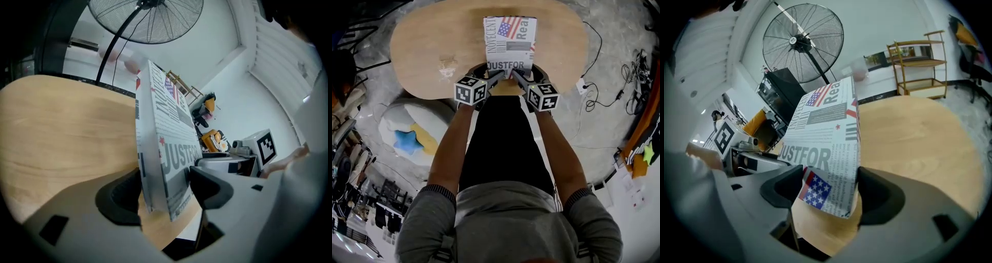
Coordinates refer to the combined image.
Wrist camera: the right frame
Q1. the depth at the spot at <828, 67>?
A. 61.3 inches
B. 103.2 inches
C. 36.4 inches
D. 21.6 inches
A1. D. 21.6 inches

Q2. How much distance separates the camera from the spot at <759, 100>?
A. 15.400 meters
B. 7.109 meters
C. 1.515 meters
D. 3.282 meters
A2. C. 1.515 meters

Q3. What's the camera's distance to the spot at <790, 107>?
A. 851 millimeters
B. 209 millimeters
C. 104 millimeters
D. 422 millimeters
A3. A. 851 millimeters

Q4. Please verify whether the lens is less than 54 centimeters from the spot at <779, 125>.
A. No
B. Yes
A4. A. No

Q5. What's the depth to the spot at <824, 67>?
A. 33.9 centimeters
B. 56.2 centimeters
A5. B. 56.2 centimeters

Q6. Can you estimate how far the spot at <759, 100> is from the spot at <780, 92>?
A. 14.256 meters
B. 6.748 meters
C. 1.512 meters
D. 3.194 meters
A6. C. 1.512 meters

